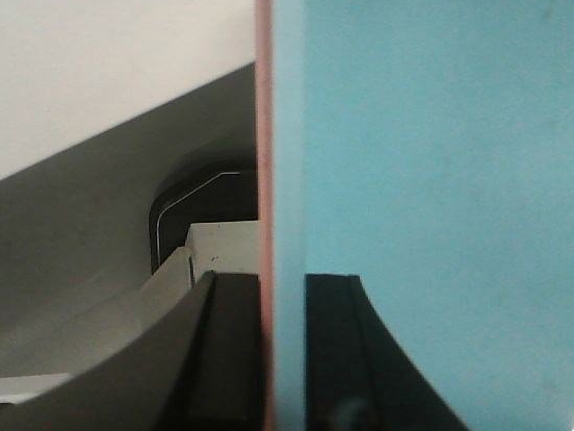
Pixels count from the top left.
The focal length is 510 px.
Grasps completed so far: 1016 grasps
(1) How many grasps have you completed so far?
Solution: I have completed 1016 grasps so far.
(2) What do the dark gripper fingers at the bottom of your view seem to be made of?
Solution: Possibly black plastic or rubber
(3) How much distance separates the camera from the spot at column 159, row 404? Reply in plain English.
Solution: The camera is 6.5 cm from the spot at column 159, row 404.
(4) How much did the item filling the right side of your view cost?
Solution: Can't tell from the photo
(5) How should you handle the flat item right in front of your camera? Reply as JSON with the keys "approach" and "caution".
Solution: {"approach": "move slowly and grip it gently by its edge", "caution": "it is very close to the camera, so avoid bumping or bending it"}
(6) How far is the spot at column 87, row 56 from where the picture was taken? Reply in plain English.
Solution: Maybe 30.2 cm.
